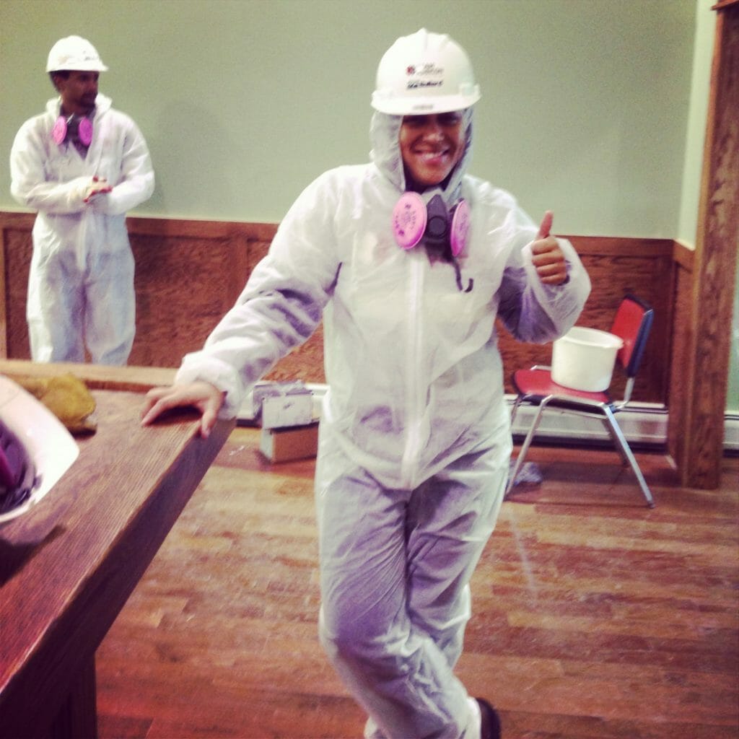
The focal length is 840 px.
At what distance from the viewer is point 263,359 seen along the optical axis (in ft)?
4.91

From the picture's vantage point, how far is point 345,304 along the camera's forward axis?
157cm

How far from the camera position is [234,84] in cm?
388

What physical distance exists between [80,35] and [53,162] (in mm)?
681

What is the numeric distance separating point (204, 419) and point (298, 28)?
3052 millimetres

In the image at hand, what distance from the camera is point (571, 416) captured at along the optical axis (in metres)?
3.94

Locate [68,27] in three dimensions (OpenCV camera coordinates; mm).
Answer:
(-1394, -1584, 3906)

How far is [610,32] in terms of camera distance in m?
3.68

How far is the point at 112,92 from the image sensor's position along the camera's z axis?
12.9ft

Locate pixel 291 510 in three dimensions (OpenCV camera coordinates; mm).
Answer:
(-295, 532, 3186)

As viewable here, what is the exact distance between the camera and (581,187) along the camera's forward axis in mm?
3826

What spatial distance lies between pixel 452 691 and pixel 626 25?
3073 millimetres

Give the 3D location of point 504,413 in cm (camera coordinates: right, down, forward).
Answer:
(26, 9, 164)

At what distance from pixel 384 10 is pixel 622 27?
1.04 metres

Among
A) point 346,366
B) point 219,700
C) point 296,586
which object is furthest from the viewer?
point 296,586

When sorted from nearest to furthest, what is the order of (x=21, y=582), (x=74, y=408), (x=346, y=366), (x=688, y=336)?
(x=21, y=582) < (x=74, y=408) < (x=346, y=366) < (x=688, y=336)

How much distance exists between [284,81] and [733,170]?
196cm

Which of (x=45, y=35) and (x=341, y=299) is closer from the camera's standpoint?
(x=341, y=299)

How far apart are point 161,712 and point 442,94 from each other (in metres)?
1.55

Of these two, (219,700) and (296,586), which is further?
(296,586)

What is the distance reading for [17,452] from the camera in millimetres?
886

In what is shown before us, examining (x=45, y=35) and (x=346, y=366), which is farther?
(x=45, y=35)

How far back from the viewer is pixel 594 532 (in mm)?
3072
